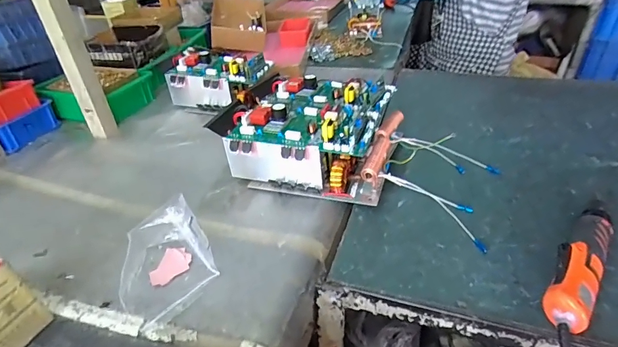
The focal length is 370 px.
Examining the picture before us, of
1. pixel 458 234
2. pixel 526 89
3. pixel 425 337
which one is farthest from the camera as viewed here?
pixel 526 89

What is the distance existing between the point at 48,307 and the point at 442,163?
654mm

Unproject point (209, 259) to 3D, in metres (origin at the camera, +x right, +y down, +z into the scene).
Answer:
(-0.132, 0.115, 0.491)

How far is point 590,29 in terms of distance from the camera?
2254mm

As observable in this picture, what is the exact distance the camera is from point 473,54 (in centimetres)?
140.6

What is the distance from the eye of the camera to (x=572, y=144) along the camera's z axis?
2.413 ft

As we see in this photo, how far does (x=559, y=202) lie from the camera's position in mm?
606

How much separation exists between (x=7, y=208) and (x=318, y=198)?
0.536 metres

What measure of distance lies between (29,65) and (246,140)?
29.95 inches

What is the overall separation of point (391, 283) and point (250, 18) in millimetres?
1263

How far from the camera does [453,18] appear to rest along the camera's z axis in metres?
1.394

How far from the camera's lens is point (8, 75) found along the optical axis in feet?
3.084

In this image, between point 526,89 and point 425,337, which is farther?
point 526,89

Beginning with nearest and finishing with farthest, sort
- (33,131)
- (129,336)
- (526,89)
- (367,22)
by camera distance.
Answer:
1. (129,336)
2. (33,131)
3. (526,89)
4. (367,22)

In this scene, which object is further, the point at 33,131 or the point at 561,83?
the point at 561,83

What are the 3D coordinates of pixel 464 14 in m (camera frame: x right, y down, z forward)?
(0.571, -0.586, 1.360)

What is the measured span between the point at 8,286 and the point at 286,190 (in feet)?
1.237

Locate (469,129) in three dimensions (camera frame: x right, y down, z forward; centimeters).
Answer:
(35.4, -9.8, 81.6)

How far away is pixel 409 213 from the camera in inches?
23.19

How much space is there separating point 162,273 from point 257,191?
20.4 centimetres

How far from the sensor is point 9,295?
1.332 feet

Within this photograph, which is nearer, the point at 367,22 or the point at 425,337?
the point at 425,337

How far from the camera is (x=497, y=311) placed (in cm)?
44.0
